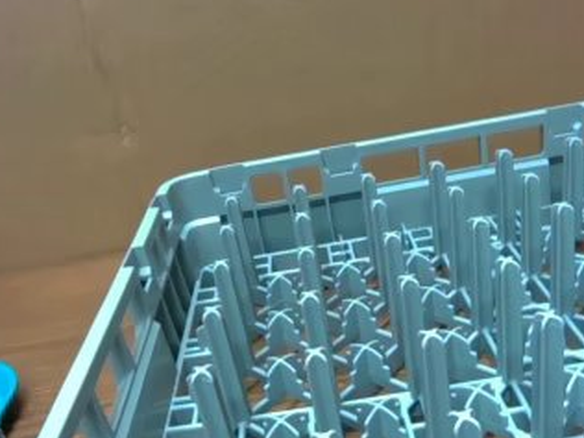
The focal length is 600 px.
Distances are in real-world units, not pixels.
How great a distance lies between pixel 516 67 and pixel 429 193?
17.1 centimetres

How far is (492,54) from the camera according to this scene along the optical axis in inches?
22.22

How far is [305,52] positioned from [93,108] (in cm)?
21.0

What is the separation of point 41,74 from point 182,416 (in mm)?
368

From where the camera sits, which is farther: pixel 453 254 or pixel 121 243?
pixel 121 243

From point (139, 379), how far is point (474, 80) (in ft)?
1.37

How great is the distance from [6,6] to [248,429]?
0.44 metres

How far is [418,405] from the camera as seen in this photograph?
13.31 inches

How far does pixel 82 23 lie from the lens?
0.55m

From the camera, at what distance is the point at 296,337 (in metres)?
0.42

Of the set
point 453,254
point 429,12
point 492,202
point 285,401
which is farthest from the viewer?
point 429,12

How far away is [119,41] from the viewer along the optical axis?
557 mm

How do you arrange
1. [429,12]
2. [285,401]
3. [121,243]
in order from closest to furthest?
[285,401] < [429,12] < [121,243]

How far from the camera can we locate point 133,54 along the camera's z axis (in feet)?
1.84

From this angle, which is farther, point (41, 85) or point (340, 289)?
point (41, 85)

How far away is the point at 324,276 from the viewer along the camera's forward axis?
1.598 feet

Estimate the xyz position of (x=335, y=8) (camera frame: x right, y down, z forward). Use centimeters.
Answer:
(3.9, -19.0, 54.8)

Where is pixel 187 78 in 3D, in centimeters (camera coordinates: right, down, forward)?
(-9.8, -13.2, 57.1)

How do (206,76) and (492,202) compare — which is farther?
(206,76)

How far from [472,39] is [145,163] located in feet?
1.10

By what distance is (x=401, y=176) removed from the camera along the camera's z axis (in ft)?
1.90

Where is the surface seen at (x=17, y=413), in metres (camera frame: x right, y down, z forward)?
(-0.194, 0.137, 0.418)

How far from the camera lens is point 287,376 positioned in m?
0.36
